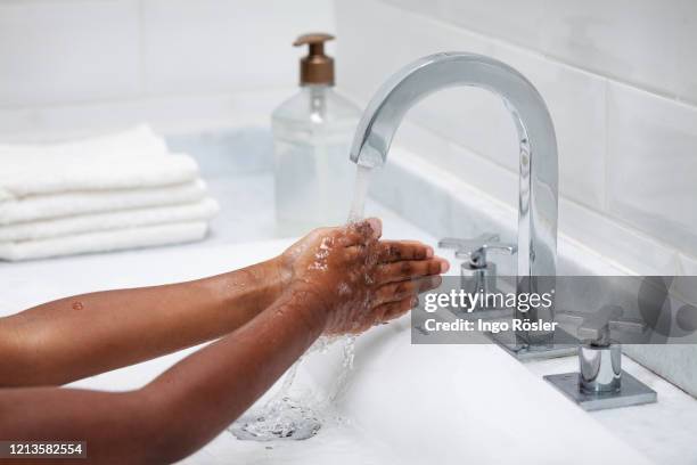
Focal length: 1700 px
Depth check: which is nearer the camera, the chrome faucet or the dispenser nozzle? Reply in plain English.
Between the chrome faucet and the dispenser nozzle, the lens is nearest to the chrome faucet.
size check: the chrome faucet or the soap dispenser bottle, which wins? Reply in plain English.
Judging true size, the larger of the chrome faucet and the soap dispenser bottle is the chrome faucet.
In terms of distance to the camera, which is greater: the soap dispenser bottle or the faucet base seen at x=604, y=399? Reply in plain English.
When the soap dispenser bottle and the faucet base seen at x=604, y=399 are compared by camera distance, the farther is the soap dispenser bottle.
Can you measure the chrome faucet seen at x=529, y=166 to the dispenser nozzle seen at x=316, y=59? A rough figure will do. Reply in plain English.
As the crow flies, the chrome faucet seen at x=529, y=166 to the dispenser nozzle seen at x=316, y=59 is 0.3 meters.
